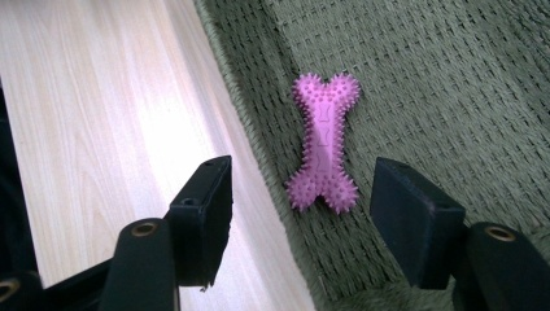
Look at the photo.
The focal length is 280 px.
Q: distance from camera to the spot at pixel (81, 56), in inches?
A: 12in.
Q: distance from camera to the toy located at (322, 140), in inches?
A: 9in.
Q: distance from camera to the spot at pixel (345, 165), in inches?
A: 10in.
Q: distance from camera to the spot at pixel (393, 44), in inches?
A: 11in.
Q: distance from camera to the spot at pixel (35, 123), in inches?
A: 12in.
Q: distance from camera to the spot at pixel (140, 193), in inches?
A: 11in.
